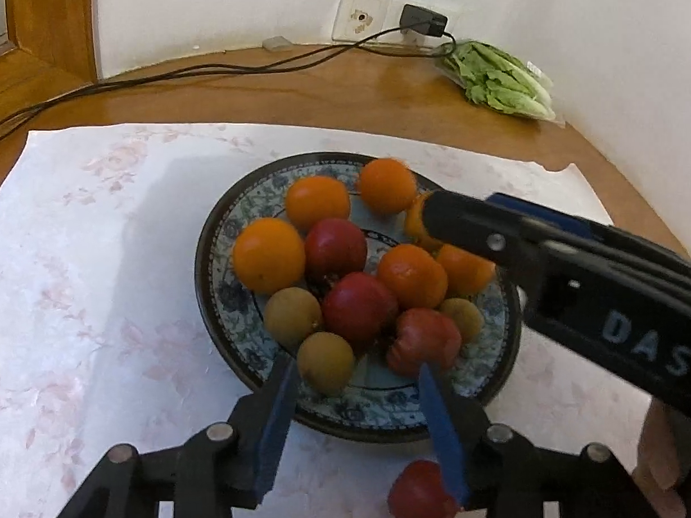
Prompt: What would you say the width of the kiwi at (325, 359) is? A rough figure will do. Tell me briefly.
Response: roughly 2 cm

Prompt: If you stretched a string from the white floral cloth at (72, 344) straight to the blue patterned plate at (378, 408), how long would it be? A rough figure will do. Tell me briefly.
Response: I get 15 cm.

